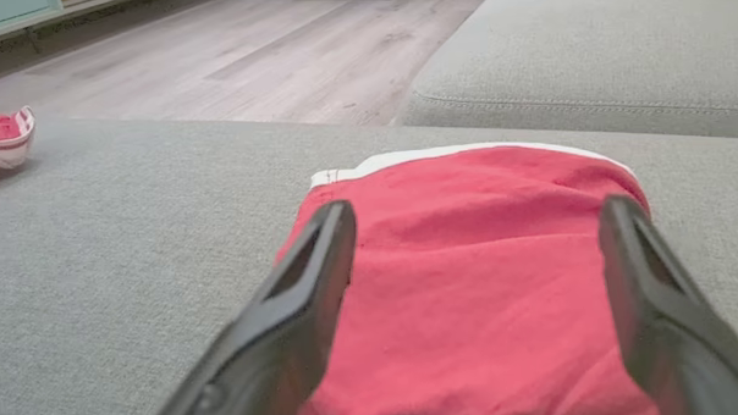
1. Depth to point (600, 26), please.
70 centimetres
2. Camera distance of point (194, 42)?
237 centimetres
3. Check whether the distance from the camera to point (653, 161) exceeds 65 centimetres.
No
4. Find the depth of point (578, 110).
59 centimetres
5. I'd like the distance from the camera to point (357, 31).
226 centimetres
6. How far away does point (26, 285) sit from the point where this was shot?
34 centimetres
7. What's the distance to point (628, 38) from the camera position?
65 centimetres
